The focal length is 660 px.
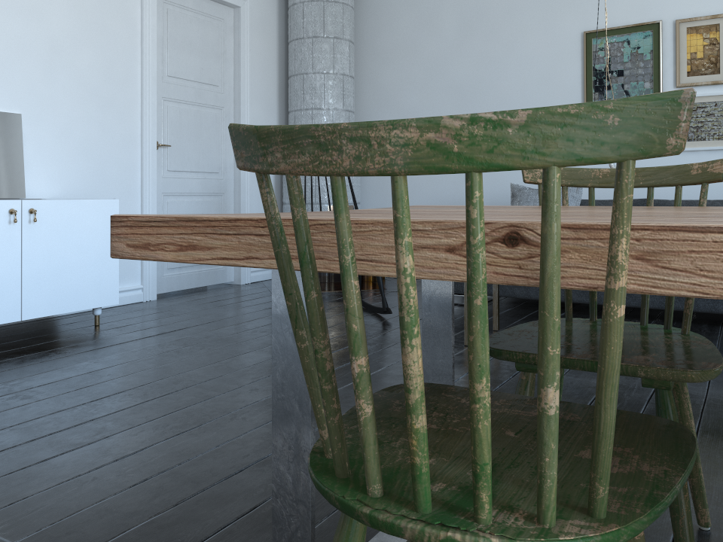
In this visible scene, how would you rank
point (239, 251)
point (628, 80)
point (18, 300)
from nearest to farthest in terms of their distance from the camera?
1. point (239, 251)
2. point (18, 300)
3. point (628, 80)

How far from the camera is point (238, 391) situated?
2605 mm

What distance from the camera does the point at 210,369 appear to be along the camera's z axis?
2.92 meters

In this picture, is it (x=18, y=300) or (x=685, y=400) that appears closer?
(x=685, y=400)

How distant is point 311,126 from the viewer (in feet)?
2.04

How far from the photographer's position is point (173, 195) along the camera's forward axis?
5010 mm

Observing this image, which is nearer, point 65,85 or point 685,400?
point 685,400

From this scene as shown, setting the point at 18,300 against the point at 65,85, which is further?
the point at 65,85

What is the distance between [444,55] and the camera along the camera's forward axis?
18.5ft

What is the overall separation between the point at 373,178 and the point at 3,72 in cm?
325

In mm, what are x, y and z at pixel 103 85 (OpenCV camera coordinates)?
(-1731, -1238, 4316)

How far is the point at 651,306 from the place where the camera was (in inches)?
156

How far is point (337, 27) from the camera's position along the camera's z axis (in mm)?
5610

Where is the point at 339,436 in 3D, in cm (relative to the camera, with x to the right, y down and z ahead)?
(-2, 17, 73)

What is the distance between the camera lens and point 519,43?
5293mm

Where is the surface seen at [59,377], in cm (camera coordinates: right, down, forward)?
(-124, 43, 280)

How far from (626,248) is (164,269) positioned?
476cm

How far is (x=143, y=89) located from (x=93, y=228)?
1.36m

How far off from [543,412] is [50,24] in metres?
4.27

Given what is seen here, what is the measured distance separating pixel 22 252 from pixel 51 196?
83 cm

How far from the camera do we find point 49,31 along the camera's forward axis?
12.9ft

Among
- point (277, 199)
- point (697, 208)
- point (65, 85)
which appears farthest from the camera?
point (277, 199)

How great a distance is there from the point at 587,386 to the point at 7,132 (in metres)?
3.38
